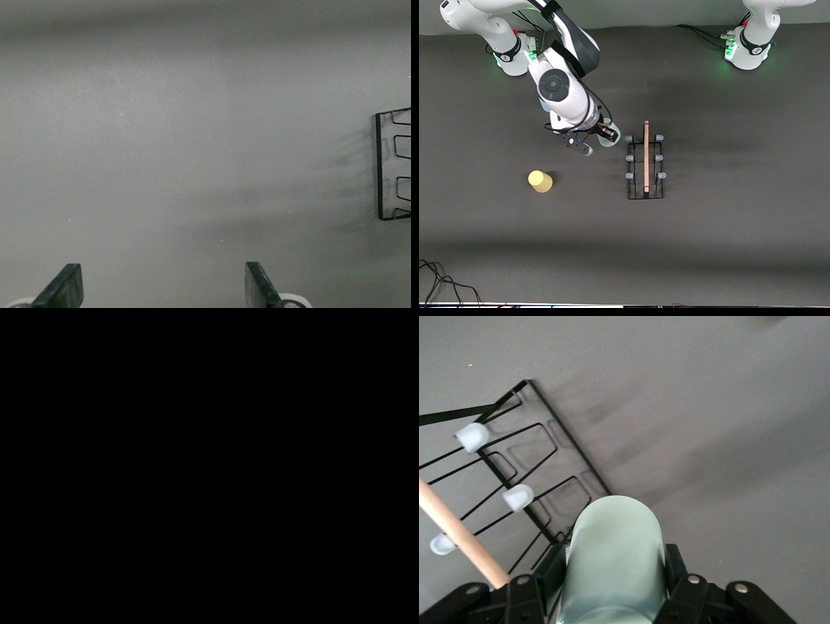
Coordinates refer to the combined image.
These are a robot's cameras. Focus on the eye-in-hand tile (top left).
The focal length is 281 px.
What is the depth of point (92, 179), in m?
0.586
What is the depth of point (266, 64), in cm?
55.2
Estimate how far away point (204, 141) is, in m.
0.574
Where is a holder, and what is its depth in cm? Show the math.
Position in the image: (391, 165)
Endpoints: (391, 111), (391, 219)
Size in the image = 219 - 111 = 108 px
Actual size: about 22.9 cm
Distance from the camera = focal length * actual size / size in the image = 281 * 22.9 / 108 = 59.6 cm
